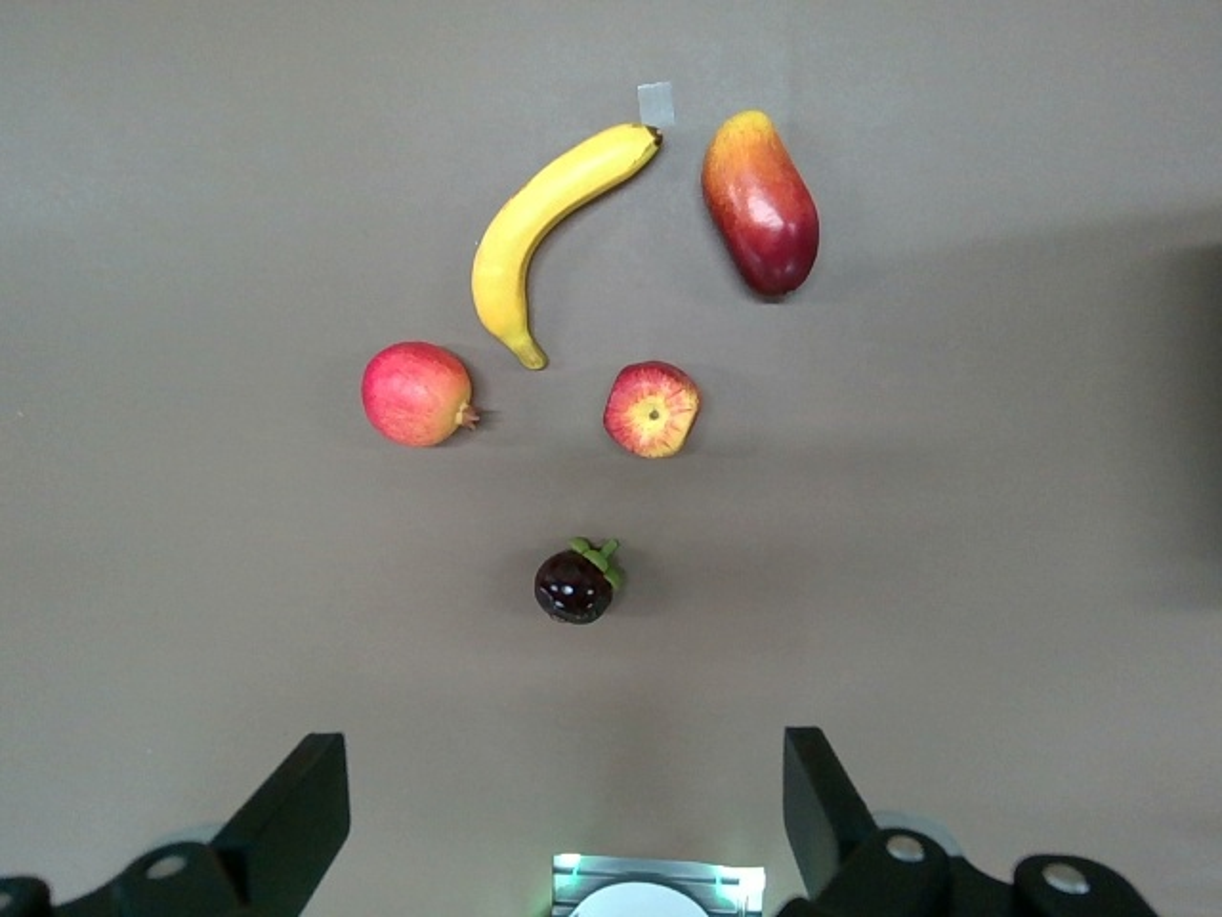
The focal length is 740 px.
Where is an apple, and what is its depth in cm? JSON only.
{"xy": [652, 411], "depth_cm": 51.1}
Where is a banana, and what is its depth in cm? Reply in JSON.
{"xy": [604, 161], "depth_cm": 49.5}
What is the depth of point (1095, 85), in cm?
49.0
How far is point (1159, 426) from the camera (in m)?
0.540
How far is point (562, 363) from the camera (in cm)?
56.9
